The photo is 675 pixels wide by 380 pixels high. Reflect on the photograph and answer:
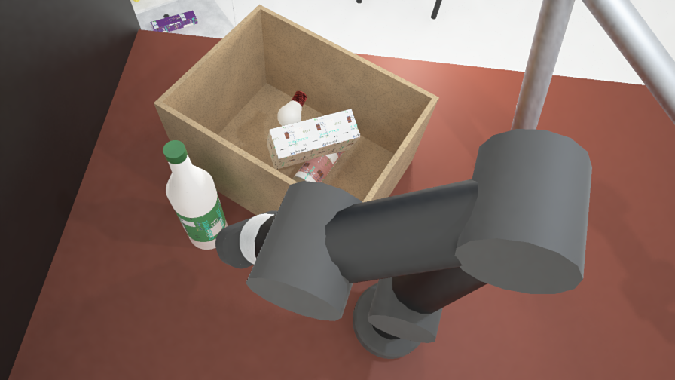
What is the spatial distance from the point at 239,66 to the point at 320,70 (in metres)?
0.166

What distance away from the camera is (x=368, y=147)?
3.418 feet

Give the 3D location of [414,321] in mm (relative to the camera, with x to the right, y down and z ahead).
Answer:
(105, 178, 630)

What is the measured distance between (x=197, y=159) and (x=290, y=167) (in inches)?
7.97

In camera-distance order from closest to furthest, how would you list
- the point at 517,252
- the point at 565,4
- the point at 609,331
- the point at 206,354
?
1. the point at 517,252
2. the point at 565,4
3. the point at 206,354
4. the point at 609,331

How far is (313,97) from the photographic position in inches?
41.14

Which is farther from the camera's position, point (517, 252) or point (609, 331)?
point (609, 331)

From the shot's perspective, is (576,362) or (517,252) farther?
(576,362)

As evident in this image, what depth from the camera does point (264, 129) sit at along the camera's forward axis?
104.2 centimetres

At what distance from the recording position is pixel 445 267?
1.399ft

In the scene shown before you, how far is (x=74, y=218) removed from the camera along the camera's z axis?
35.89 inches

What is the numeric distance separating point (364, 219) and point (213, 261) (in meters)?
0.538

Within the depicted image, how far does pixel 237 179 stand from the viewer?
2.775 ft

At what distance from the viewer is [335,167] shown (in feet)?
3.314

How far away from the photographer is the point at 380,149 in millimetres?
1042

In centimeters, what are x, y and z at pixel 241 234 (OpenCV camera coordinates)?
(-12.2, 5.6, 59.2)

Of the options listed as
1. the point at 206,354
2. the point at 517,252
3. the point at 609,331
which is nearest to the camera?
the point at 517,252

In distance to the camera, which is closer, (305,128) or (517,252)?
(517,252)

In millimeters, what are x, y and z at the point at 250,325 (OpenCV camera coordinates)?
(-158, 246, 844)

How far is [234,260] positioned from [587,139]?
916 millimetres

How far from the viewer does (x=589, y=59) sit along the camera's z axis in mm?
2274

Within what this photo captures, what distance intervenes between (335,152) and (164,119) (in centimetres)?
34.0

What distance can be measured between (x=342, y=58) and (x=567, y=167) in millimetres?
587
